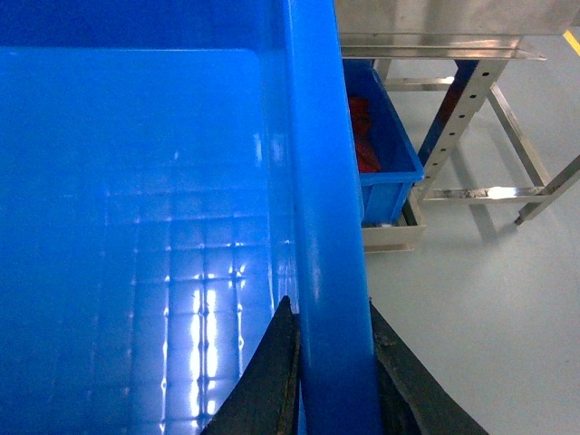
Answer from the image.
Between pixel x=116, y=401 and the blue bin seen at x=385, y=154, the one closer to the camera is pixel x=116, y=401.
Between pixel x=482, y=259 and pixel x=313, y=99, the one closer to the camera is pixel x=313, y=99.
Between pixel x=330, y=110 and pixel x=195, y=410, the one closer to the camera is pixel x=330, y=110.
